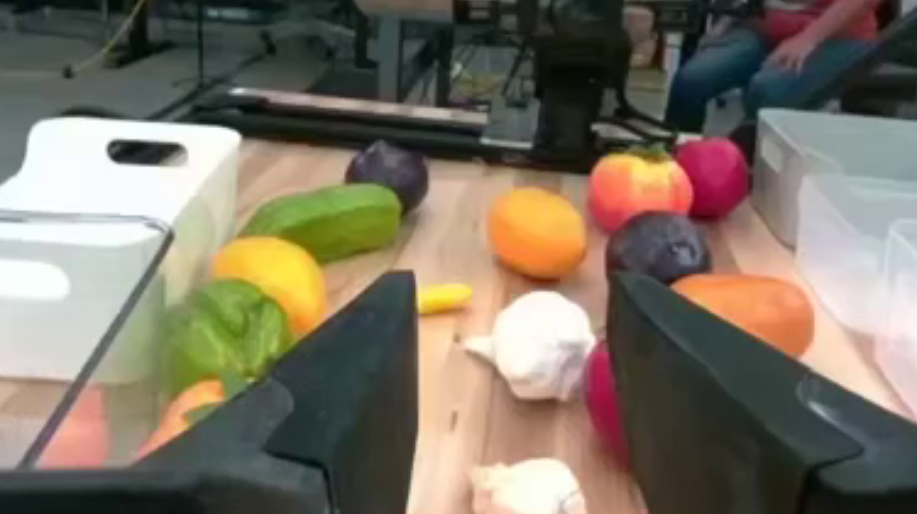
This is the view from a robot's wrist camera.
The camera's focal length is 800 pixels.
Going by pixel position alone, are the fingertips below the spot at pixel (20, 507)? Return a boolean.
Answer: false
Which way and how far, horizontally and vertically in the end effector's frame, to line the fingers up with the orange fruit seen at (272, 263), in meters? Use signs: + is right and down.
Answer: [-0.104, 0.140]
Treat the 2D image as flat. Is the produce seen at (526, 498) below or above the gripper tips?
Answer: below
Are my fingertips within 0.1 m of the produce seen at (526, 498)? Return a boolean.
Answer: false
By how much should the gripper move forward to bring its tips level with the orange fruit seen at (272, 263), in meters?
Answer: 0.300
